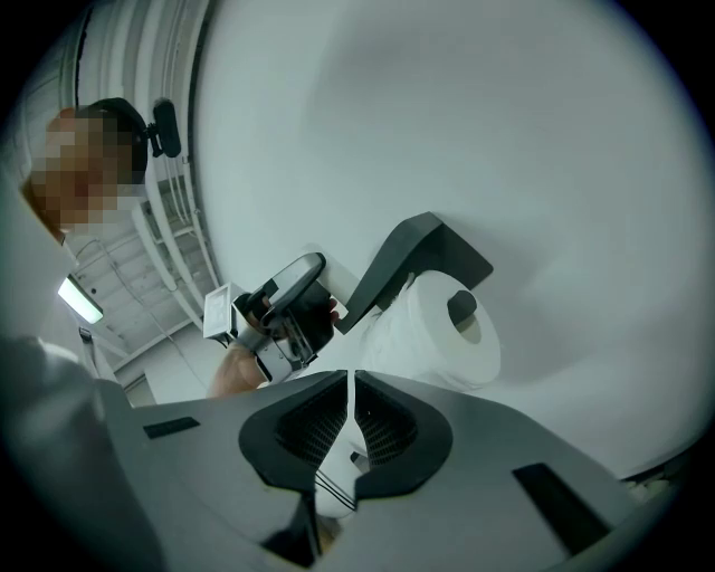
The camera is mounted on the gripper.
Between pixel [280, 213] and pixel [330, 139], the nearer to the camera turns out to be pixel [330, 139].
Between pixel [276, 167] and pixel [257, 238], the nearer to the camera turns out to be pixel [276, 167].
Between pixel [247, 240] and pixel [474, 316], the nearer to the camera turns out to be pixel [474, 316].
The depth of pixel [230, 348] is 0.188 m.
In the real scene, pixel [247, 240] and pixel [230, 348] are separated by 0.520 m, point to point.
